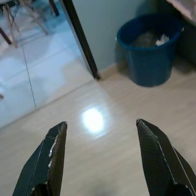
Find the distance between point <159, 106> and the camera. Roughly is fine. Don't use digits.
ninety-five centimetres
Please identify which of point <79, 99> and point <119, 184> is nearest the camera.
point <119, 184>
How much further from the camera does point <72, 101> appear to be than point <93, 6>? Roughly is fine. Don't use digits.
twenty-five centimetres
Tell me the distance between point <83, 10> and point <72, 101>. Roughly is fine. Don't use digits.
fifty-one centimetres
Tell me the distance from the camera to point <148, 67>. Roughly is fine. Don't use digits.
ninety centimetres
Estimate depth: point <83, 10>. Roughly is fine. Don't use digits.
eighty-seven centimetres
Measure point <79, 99> to point <159, 106>, straight line. Roughly is fine. Don't use digits.
forty-six centimetres
In three-dimensional space, how far apart are point <119, 184> and point <148, 67>? Roughly is fine. Don't use digits.
fifty-four centimetres
